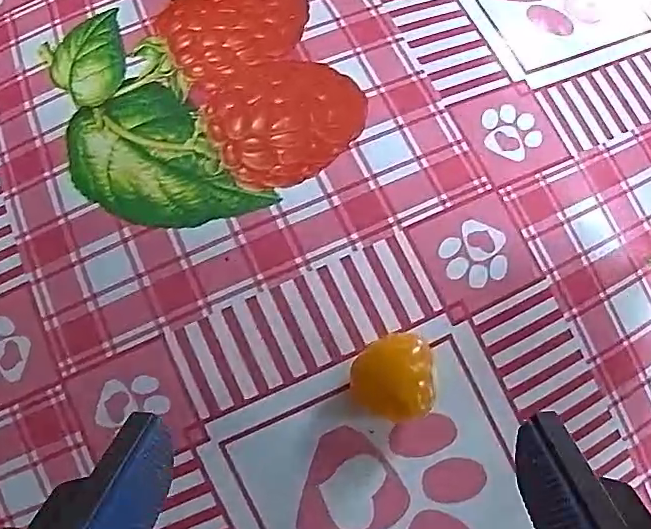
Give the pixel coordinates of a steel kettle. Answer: No steel kettle in this image
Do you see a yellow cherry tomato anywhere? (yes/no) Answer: Yes
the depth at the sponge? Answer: Sponge not found
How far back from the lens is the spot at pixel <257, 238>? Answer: 16.0 centimetres
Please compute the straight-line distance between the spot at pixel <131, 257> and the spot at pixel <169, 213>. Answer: 1.5 centimetres
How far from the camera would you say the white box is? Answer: Not in frame
